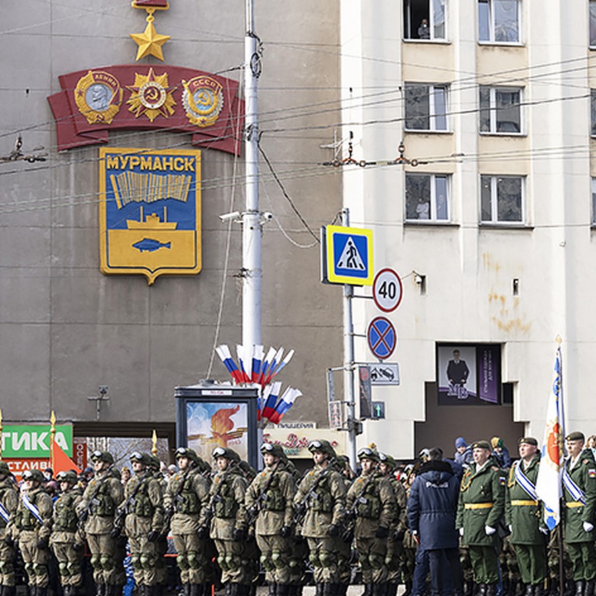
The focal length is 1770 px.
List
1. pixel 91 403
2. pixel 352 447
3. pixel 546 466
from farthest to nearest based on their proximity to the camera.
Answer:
pixel 91 403
pixel 352 447
pixel 546 466

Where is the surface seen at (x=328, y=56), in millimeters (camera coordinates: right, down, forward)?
(709, -5653, 41253)

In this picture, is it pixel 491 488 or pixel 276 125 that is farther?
pixel 276 125

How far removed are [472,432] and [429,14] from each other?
32.2 ft

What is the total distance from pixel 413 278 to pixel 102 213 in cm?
718

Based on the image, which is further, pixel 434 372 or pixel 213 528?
pixel 434 372

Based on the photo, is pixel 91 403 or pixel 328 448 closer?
pixel 328 448

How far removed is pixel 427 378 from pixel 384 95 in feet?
21.3

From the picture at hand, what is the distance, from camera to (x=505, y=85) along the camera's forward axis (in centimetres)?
4133

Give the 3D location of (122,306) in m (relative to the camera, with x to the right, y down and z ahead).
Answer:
(-3.92, 0.18, 39.40)

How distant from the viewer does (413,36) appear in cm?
4099

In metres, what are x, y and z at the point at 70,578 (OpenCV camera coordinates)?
(-2.77, 3.41, 21.58)

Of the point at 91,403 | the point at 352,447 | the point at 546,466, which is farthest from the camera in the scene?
the point at 91,403

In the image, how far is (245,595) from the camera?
20378 millimetres

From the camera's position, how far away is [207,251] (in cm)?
4009

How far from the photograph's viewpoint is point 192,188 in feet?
131

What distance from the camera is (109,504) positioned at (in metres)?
21.4

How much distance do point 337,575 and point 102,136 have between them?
21.1 m

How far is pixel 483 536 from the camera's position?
1940cm

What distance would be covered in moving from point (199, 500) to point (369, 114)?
2061cm

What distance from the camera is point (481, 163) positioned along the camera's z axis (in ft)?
135

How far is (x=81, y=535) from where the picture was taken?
21.5 meters

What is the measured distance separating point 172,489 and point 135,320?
1877 cm
